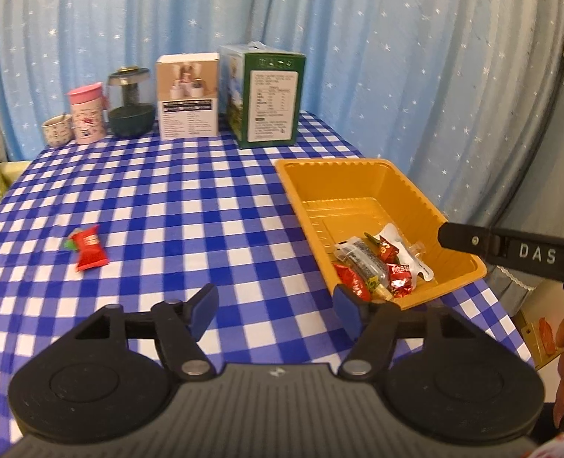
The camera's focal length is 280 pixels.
Question: depth from camera for the spot at (412, 95)
Answer in millimetres. A rough figure will do.
Answer: It's roughly 814 mm from the lens.

Question: If you stretched a string from the spot at (491, 151) straight to the spot at (461, 30), how long would it be in millimetres? A rough figure will do.
Answer: The distance is about 496 mm.

Question: Work out how far the spot at (352, 191) is from the camera's viewpoint. Answer in millimetres. A rough figure will do.
Answer: About 451 mm.

